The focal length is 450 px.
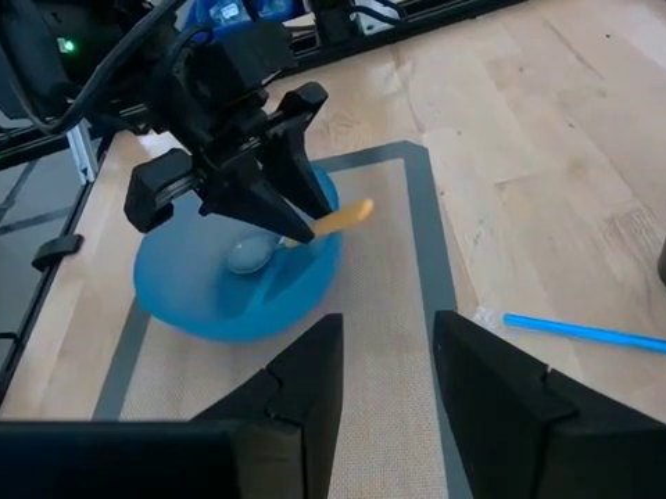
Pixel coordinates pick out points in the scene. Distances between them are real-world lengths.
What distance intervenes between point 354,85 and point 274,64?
0.305 m

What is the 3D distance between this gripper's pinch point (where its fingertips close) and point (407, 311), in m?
0.235

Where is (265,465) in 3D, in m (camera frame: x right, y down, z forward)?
(-0.006, 0.020, 0.041)

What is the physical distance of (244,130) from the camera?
12.06 inches

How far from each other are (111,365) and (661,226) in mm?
450

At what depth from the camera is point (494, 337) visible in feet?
0.286

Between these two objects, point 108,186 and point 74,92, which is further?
point 108,186

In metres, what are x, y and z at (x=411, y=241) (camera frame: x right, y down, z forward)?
(0.066, -0.006, 0.378)

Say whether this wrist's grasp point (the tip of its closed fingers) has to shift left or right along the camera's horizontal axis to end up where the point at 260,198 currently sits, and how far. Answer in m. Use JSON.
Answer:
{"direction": "left", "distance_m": 0.061}

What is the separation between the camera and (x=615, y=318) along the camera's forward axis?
11.29 inches

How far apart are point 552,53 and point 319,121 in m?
0.270

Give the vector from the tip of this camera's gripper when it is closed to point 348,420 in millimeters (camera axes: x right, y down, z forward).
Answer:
(-2, 95, 189)

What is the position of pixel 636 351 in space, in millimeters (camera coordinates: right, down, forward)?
(187, 63, 270)

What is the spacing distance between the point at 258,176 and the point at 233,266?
129mm

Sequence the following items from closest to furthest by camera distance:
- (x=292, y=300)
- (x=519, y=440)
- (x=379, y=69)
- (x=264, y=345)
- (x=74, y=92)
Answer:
(x=519, y=440) < (x=74, y=92) < (x=292, y=300) < (x=264, y=345) < (x=379, y=69)

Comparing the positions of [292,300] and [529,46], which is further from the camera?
[529,46]

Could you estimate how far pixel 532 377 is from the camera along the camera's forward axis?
6.9 centimetres

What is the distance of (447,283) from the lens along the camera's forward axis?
1.122ft

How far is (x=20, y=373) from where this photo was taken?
1.369 feet

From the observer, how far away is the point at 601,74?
0.442 metres

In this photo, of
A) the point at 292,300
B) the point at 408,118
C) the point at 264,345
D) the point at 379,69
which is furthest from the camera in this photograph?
the point at 379,69

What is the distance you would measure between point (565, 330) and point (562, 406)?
0.855ft

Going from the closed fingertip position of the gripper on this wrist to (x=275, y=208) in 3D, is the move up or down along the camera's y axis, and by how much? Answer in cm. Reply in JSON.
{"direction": "up", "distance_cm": 4.7}

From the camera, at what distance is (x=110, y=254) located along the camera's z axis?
492mm

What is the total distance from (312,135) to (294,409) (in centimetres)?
48.8

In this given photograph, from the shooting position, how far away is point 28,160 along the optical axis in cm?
71.2

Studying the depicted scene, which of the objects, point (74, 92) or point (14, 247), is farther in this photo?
point (14, 247)
